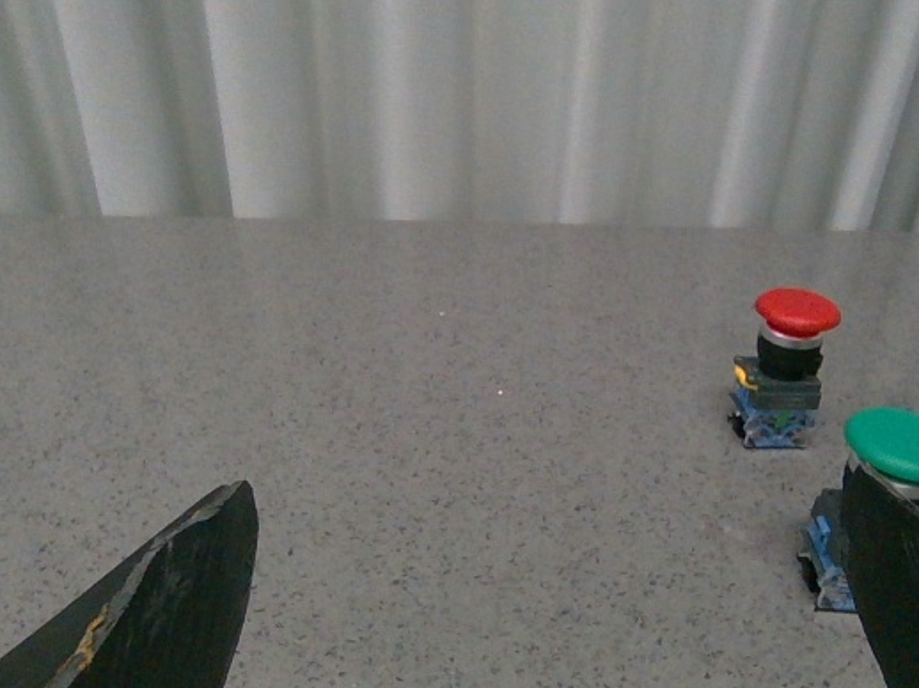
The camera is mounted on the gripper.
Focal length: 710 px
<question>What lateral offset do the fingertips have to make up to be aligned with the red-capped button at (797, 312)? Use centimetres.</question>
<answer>right by 14.3 cm</answer>
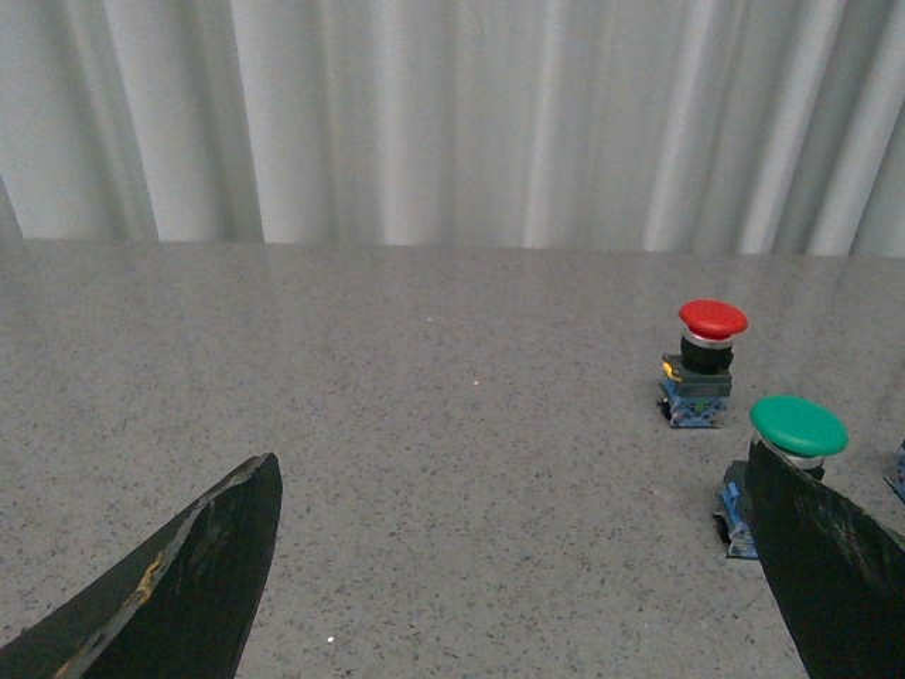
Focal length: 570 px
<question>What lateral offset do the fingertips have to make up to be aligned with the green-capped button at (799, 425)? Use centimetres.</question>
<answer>right by 14.2 cm</answer>
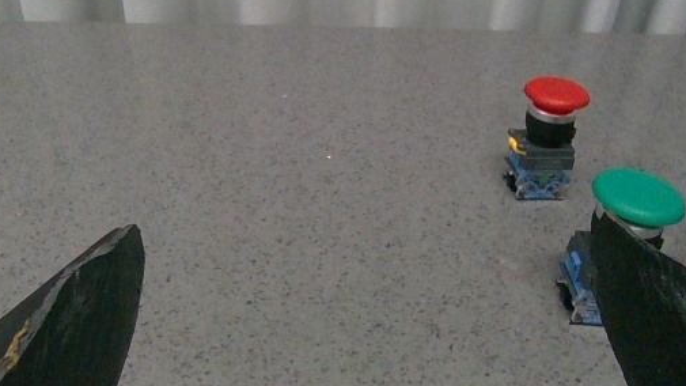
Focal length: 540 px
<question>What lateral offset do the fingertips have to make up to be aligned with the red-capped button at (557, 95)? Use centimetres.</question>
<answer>right by 14.3 cm</answer>
